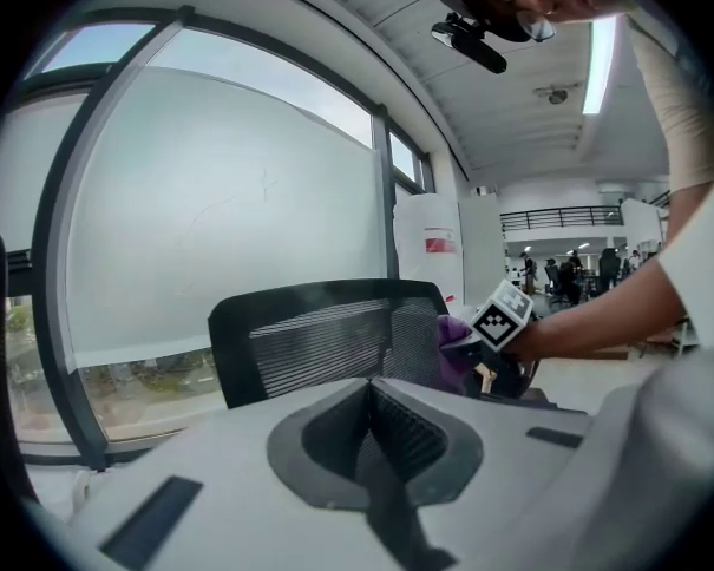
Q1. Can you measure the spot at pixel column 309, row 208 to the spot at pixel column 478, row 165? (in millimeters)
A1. roughly 3122 millimeters

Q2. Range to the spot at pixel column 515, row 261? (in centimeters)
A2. Its depth is about 576.7 centimeters.

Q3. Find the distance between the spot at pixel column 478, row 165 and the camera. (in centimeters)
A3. 229.3 centimeters or so.

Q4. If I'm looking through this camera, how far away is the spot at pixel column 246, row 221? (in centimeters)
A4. Depth: 67.3 centimeters.

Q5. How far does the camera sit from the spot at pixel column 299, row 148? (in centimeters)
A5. I'd say 82.5 centimeters.

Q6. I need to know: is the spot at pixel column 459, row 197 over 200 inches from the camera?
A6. No.

